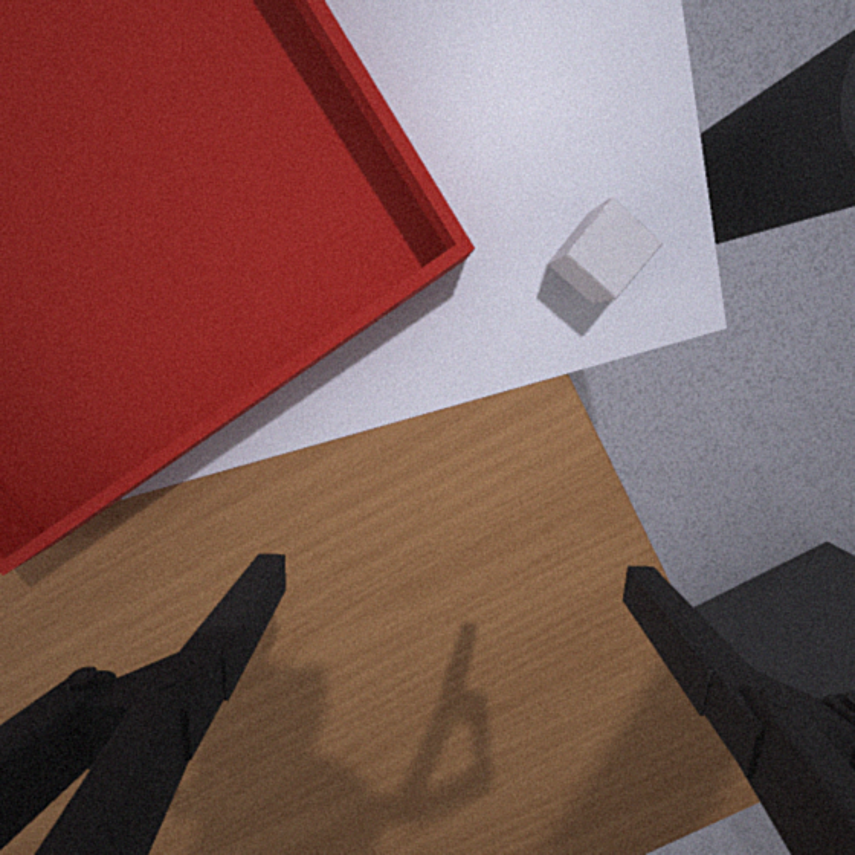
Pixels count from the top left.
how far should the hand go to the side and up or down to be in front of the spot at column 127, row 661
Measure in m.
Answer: 0.204 m to the left and 0.145 m down, then it's aligned.
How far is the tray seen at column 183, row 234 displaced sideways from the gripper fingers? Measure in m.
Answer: 0.138 m to the left, more or less.
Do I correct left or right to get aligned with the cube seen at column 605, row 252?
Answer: For the cube seen at column 605, row 252, it's right.
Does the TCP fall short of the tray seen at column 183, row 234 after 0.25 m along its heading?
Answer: no
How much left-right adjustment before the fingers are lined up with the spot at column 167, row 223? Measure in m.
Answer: Best guess: 0.146 m to the left.
